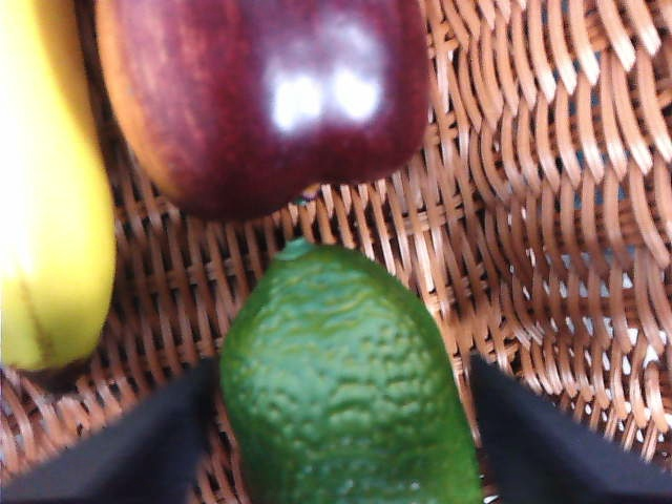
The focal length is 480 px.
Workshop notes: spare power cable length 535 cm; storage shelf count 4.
How far back from the lens is the spot at pixel <77, 337>? A rough figure will do. Spell it out.

Eleven centimetres

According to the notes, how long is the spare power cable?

The spare power cable is 535 cm long.

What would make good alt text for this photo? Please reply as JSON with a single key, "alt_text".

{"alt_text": "Close-up of a green avocado, a shiny dark-red apple and part of a yellow banana on brown wicker, with dark gripper fingers at the bottom edge"}

In terms of distance to the camera, which is greater: the avocado at pixel <341, 390> or the basket at pixel <546, 210>?

The basket

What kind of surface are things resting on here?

They are resting on brown woven wicker, like the inside of a basket.

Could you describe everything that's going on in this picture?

A bumpy green fruit that looks like an avocado sits between two dark, blurry gripper fingers at the bottom of the view. Above it is a shiny dark-red apple, and part of a yellow banana shows on the left. They are all in front of brown woven wicker.

